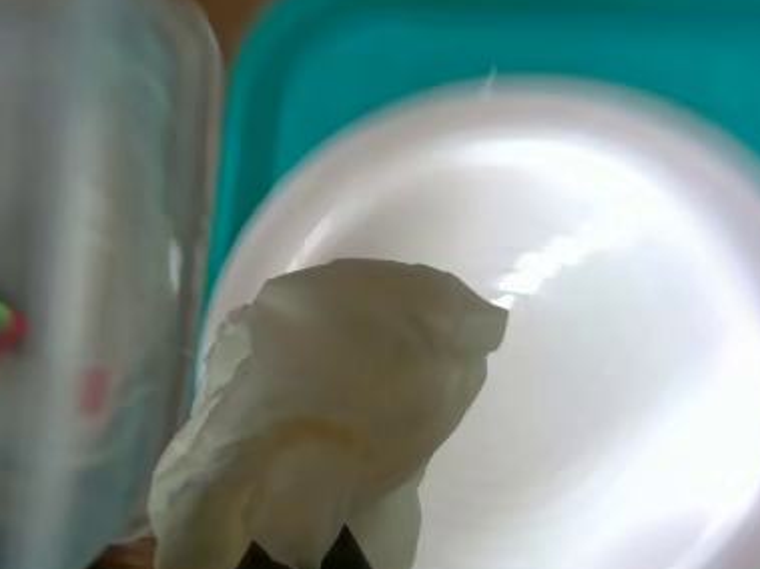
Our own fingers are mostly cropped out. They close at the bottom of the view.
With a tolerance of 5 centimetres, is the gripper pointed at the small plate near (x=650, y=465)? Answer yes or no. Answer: No.
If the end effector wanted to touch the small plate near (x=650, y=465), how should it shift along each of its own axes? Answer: Right: 10.8 centimetres / down: 5.8 centimetres / forward: 9.2 centimetres.
